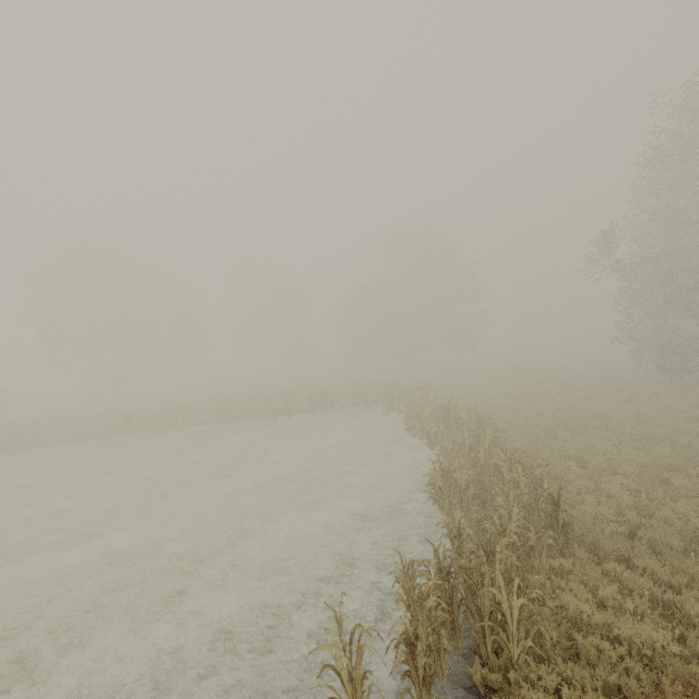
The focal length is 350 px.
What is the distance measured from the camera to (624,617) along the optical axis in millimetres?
5941

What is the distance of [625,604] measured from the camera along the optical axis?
6.54m

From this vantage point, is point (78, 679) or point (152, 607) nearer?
point (78, 679)

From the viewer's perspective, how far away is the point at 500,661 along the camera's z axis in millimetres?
5629

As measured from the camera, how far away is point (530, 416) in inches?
733

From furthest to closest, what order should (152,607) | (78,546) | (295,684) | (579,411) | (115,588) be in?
(579,411)
(78,546)
(115,588)
(152,607)
(295,684)

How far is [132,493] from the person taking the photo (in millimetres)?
14867

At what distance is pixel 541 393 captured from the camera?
2381 centimetres

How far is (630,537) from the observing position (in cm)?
888

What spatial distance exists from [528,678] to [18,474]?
23082 millimetres

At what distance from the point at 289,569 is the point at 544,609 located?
6029 mm

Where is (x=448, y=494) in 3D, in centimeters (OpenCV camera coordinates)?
(287, 421, 1016)

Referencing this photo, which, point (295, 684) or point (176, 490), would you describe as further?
point (176, 490)

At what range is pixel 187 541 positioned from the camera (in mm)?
11148

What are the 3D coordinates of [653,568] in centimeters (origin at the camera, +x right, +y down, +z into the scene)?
(622, 448, 714)

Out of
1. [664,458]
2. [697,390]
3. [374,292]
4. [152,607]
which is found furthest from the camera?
[374,292]

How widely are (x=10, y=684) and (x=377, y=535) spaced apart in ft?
26.9

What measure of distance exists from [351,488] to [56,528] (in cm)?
1059

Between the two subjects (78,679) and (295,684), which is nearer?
(295,684)
